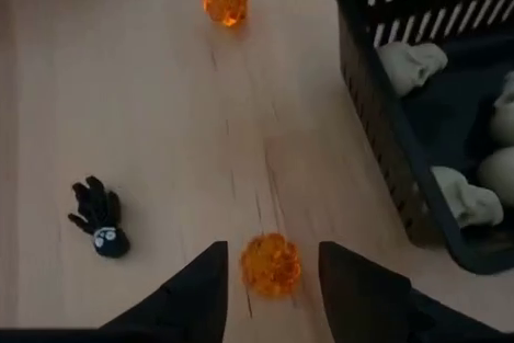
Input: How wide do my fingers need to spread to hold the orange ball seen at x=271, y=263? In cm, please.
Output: 2.2 cm.
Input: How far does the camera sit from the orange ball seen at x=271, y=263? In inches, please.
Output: 5.2 in.
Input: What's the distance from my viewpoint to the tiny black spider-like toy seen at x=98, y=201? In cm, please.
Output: 14.3 cm.
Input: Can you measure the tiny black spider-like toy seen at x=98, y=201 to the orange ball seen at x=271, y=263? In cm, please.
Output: 7.4 cm.
